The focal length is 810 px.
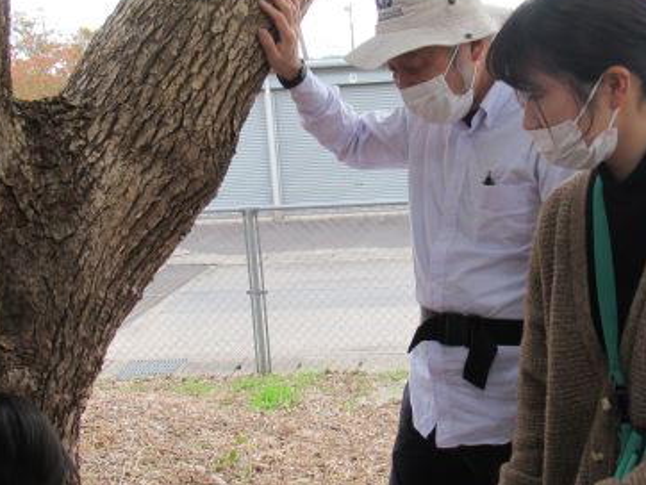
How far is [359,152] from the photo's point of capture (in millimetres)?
2487

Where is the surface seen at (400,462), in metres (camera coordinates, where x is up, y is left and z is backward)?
(-0.62, -0.22, -2.27)

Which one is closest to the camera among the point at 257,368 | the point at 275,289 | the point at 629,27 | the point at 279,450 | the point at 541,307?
the point at 629,27

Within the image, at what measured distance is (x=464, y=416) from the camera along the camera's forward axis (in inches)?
80.1

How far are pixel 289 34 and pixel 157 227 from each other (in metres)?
0.62

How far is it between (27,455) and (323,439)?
3.52 m

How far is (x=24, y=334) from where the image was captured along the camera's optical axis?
179 centimetres

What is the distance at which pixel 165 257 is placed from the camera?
2.14 meters

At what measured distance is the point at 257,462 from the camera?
4.31 metres

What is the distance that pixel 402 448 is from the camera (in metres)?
2.27

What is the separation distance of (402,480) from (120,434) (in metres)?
2.92

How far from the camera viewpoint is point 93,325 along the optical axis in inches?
76.4

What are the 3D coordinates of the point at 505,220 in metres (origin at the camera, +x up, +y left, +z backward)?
(0.06, -0.46, -2.01)

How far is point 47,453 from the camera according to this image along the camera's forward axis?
1362 millimetres

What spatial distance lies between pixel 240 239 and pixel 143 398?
5.26m

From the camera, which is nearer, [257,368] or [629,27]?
[629,27]

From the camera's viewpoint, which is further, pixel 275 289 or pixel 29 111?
pixel 275 289

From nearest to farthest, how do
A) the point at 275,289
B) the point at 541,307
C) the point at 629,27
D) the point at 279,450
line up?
1. the point at 629,27
2. the point at 541,307
3. the point at 279,450
4. the point at 275,289

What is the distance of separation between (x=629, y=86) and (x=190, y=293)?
8.54 meters

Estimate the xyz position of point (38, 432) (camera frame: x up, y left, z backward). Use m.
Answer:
(-0.32, 0.47, -1.38)

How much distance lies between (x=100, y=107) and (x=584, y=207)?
1.13m

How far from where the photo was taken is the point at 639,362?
4.43 ft

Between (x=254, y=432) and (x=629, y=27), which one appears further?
(x=254, y=432)
